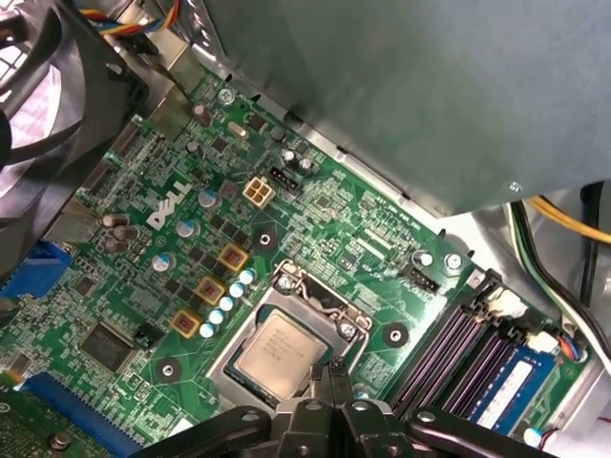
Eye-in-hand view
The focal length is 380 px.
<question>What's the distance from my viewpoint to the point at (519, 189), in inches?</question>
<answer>Around 4.4 inches.</answer>
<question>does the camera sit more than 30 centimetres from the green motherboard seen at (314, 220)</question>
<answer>No.</answer>
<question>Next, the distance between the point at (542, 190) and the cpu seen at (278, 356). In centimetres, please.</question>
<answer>Around 12.2 centimetres.</answer>
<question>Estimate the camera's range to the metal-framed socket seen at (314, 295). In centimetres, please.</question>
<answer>Around 17.4 centimetres.</answer>
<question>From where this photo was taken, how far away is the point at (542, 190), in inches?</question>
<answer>Around 4.1 inches.</answer>
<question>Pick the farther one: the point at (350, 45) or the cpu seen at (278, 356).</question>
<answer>The cpu seen at (278, 356).</answer>
